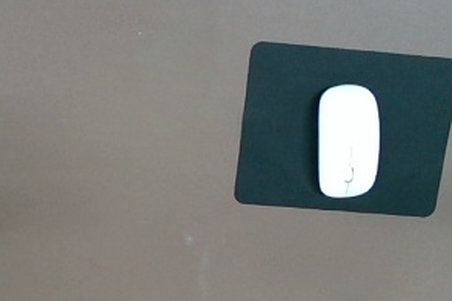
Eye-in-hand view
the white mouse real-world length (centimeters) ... 10.9
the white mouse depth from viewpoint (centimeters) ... 56.5
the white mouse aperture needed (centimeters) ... 5.8
